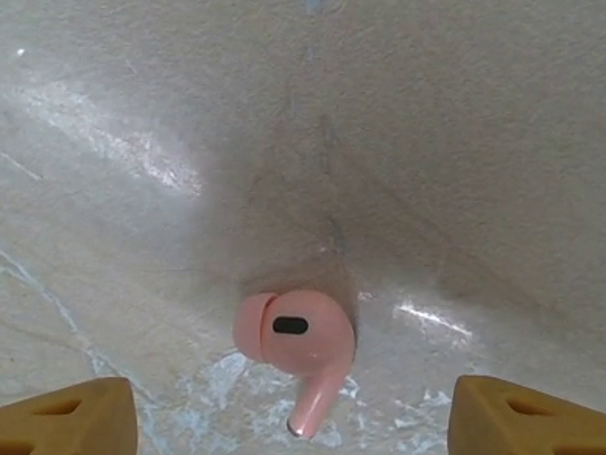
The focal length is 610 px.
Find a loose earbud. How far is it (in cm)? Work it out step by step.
Location: (296, 348)
Endpoints: (267, 292), (335, 398)
Apparent size = sqrt((335 - 267)^2 + (398 - 292)^2) = 126 px
True size ≈ 2.4 cm
Distance = focal length * true size / apparent size = 610 * 2.4 / 126 = 11.6 cm
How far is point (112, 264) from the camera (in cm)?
12.4
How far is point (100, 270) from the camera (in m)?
0.12
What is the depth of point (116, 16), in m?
0.11
